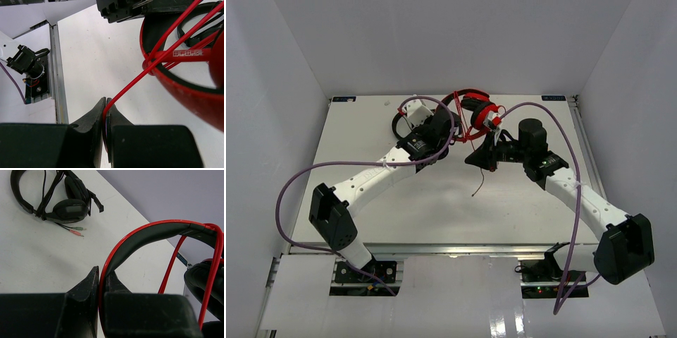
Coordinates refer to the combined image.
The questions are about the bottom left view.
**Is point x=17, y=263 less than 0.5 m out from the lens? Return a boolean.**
true

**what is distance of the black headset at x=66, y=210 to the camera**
331 mm

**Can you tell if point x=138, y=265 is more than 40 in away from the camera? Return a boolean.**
false

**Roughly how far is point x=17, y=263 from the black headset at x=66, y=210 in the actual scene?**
168 mm

